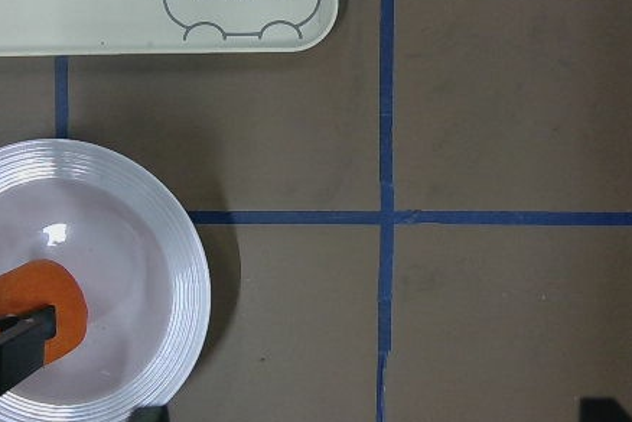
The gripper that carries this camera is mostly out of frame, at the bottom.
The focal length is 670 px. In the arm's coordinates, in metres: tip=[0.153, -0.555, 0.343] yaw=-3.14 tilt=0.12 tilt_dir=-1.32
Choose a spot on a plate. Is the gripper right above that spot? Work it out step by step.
Plate: at (75, 204)
Where the gripper would land: (352, 252)
Offset right in the image ≈ -0.202 m
Offset up in the image ≈ 0.040 m
Image right, in the arm's axes = (cos(yaw), sin(yaw)) = (cos(-3.14), sin(-3.14)) = (-1.000, -0.002)
Image up, in the arm's axes = (-sin(yaw), cos(yaw)) = (0.002, -1.000)
Move = offset right · image right + offset up · image up = -0.202 · (-1.000, -0.002) + 0.040 · (0.002, -1.000) = (0.202, -0.040) m
Target = tip + move = (0.153, -0.555) + (0.202, -0.040) = (0.355, -0.595) m
Distance to move = √(0.202² + (-0.040)²) = 0.206 m
Lined up (within 0.02 m)? 0.206 ≥ 0.02, so no
